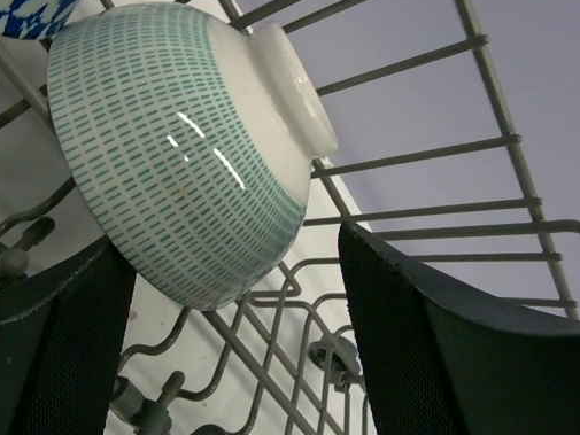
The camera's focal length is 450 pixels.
Compute the lateral displacement of the bowl at pixel <192, 124> from the center of the fingertips. Give it in millimetres. Positive means right.
-11
Fingertips to the dish rack at pixel <284, 354>: how far? Give it in millimetres.
147
